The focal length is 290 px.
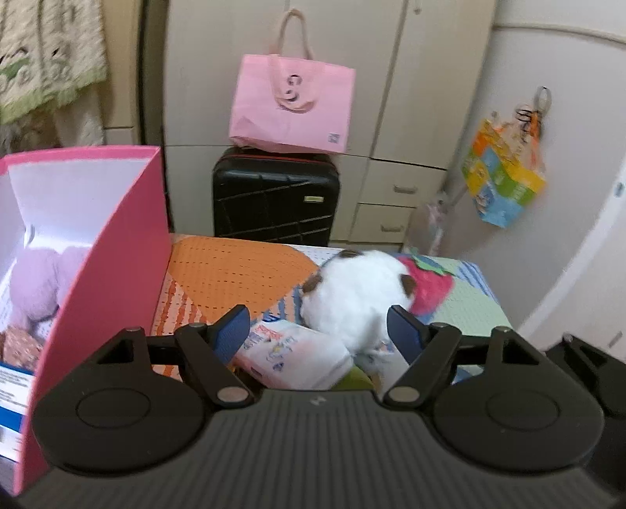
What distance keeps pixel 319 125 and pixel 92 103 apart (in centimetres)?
82.4

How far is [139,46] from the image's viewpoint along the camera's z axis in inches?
18.07

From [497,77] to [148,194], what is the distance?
108.4 cm

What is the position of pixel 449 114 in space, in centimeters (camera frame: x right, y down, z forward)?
(48.2, -45.8, 90.7)

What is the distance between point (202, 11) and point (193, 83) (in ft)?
0.76

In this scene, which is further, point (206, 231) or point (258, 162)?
point (206, 231)

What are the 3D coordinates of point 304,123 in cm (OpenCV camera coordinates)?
(-3.1, -31.5, 73.4)

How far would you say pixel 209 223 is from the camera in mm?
1049

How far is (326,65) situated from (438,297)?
70.6 centimetres

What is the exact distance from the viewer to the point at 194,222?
3.397ft

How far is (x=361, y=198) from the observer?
1.09 m

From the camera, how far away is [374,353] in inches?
7.44

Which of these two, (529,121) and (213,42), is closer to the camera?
(529,121)

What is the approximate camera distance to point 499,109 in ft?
2.50

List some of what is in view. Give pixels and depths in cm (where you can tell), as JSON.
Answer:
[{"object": "white tissue pack", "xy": [294, 358], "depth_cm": 15.1}, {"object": "lilac plush", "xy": [37, 283]}, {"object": "white plush toy", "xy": [354, 299], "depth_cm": 18.7}, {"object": "pink box", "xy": [114, 258], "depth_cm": 13.3}, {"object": "red strawberry plush", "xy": [430, 285], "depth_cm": 24.9}]

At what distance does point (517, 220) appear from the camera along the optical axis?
69.5 cm

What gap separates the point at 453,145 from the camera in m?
0.99

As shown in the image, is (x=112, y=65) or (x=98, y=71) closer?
(x=98, y=71)
